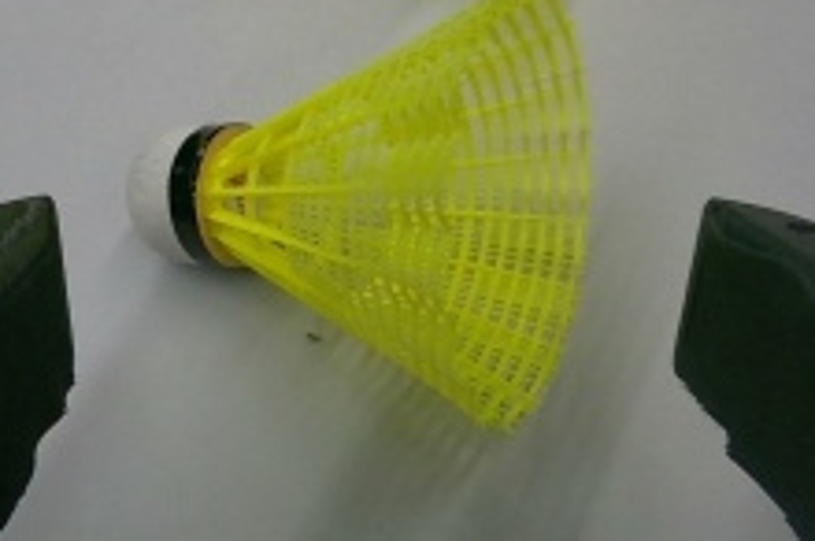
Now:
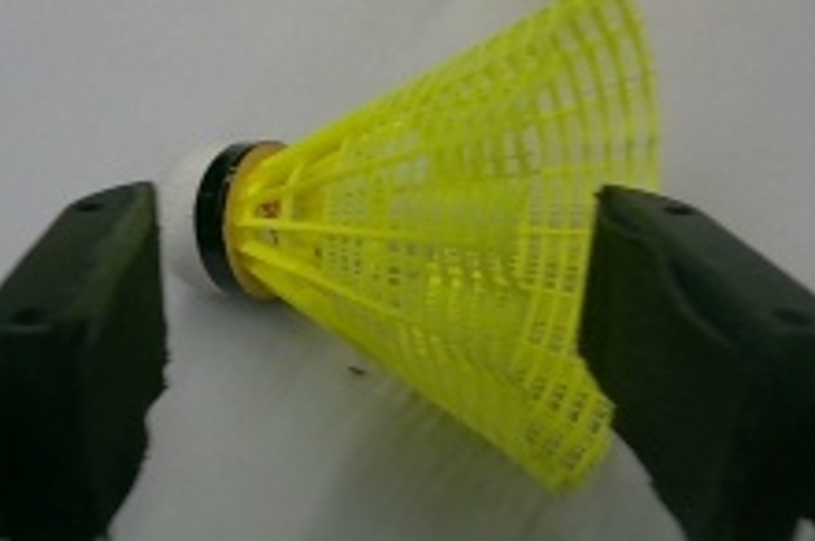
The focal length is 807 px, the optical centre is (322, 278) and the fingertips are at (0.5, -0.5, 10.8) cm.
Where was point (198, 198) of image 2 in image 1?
[172, 171]
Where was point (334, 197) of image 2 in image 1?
[295, 171]
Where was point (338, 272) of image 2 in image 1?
[299, 244]
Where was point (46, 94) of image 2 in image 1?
[33, 85]
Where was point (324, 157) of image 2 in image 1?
[286, 133]
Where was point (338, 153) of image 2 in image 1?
[299, 130]
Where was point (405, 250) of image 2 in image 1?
[359, 225]
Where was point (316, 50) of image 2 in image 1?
[288, 52]
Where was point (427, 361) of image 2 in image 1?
[382, 329]
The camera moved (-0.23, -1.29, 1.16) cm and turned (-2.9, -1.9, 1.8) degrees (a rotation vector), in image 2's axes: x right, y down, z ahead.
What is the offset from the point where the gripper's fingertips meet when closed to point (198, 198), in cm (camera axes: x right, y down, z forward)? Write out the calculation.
Match in image 1: (172, 171)
Lens distortion: small
Without the rotation = (172, 171) rotated by (2.9, 1.9, -1.8) degrees = (195, 134)
Disparity in y = 134 − 198 = -64 px
Pixels from centre = 134 − 278 = -144 px
Depth = (focal length × move down − pixels from centre × move ahead) / disparity = (807 × (-1.29) − (-144) × 1.16) / (-64) = (-1041.03 − (-167.04)) / (-64) = -873.99 / (-64) = 13.7 cm
Right of the camera = (x − centre x) × depth / focal length = (198 − 322) × 13.7 / 807 = -2.1 cm
Down from the camera = (y − centre y) × depth / focal length = (198 − 278) × 13.7 / 807 = -1.4 cm
From the fingertips = (right, down, depth) − fingertips = (-2.1, -1.4, 13.7) − (0.5, -0.5, 10.8) = (-2.6, -0.9, 2.9) cm
Is that point where the fingertips would close? no
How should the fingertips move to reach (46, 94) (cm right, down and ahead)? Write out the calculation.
Match in image 1: (33, 85)
Lens distortion: small
Without the rotation = (33, 85) rotated by (2.9, 1.9, -1.8) degrees = (53, 53)
Disparity in y = 53 − 94 = -41 px
Pixels from centre = 53 − 278 = -225 px
Depth = (focal length × move down − pixels from centre × move ahead) / disparity = (807 × (-1.29) − (-225) × 1.16) / (-41) = (-1041.03 − (-261)) / (-41) = -780.03 / (-41) = 19.0 cm
Right of the camera = (x − centre x) × depth / focal length = (46 − 322) × 19.0 / 807 = -6.5 cm
Down from the camera = (y − centre y) × depth / focal length = (94 − 278) × 19.0 / 807 = -4.3 cm
From the fingertips = (right, down, depth) − fingertips = (-6.5, -4.3, 19.0) − (0.5, -0.5, 10.8) = (-7.0, -3.8, 8.2) cm
Is that point where the fingertips would close? no
